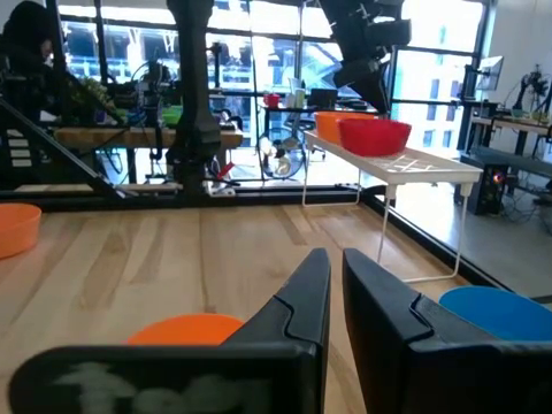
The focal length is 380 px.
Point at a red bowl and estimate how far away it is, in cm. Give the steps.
Location: (376, 136)
Edges: (338, 137), (408, 137)
Apparent size = 408 - 338 = 70 px
Physical size ~ 10.8 cm
Distance from the camera = focal length * physical size / apparent size = 380 * 10.8 / 70 = 58.6 cm
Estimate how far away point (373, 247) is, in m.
0.606
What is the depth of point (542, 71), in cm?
402.2
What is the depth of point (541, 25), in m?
3.991
